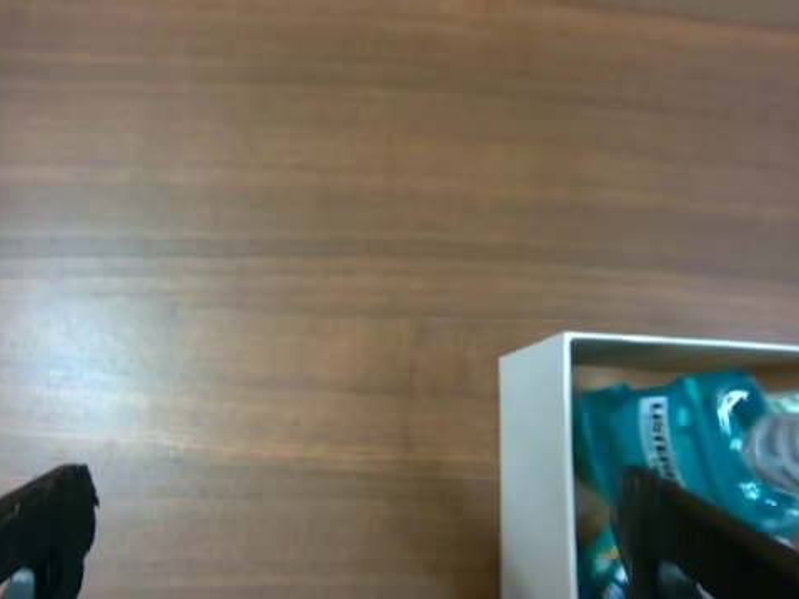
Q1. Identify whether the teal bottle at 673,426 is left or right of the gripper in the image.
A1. Right.

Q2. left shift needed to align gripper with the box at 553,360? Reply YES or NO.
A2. NO.

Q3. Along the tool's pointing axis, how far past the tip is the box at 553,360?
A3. Approximately 17.2 centimeters.

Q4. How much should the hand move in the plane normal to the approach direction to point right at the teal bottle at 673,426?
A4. Right by 15.2 centimeters, then down by 9.5 centimeters.

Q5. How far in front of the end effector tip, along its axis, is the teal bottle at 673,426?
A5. Approximately 13.4 centimeters.

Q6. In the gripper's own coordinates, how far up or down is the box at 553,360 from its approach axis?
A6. Down by 8.1 centimeters.

